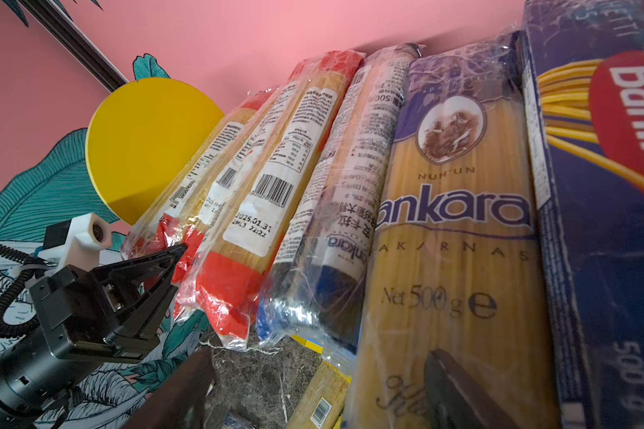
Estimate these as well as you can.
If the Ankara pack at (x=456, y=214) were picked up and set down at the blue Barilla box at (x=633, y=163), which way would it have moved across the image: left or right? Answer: right
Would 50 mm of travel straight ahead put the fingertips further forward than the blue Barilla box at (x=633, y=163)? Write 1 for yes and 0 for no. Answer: 1
